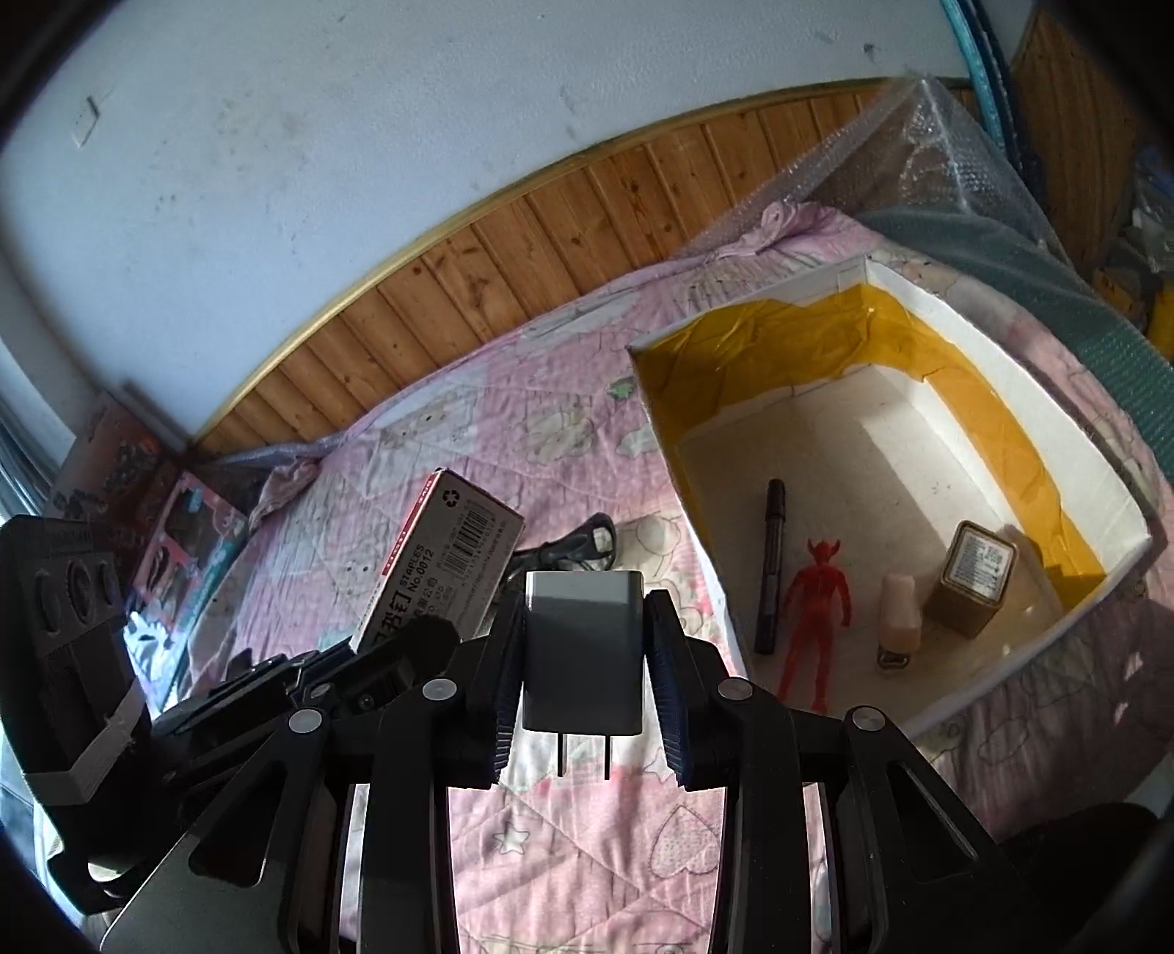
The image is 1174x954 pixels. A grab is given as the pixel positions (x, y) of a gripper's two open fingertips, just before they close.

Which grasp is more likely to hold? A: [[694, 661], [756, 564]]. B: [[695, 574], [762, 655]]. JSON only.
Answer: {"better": "A", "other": "finger_hits_object"}

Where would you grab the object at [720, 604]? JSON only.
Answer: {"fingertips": [[698, 591], [739, 577]]}

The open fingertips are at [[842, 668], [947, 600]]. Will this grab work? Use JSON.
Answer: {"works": false, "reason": "blocked"}

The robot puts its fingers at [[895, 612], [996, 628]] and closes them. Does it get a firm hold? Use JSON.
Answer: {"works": false, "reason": "finger_hits_object"}

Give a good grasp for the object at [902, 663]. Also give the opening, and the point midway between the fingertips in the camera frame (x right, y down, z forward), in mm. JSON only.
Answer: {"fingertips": [[891, 691], [892, 556]], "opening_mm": 89, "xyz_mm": [191, 81, 220]}

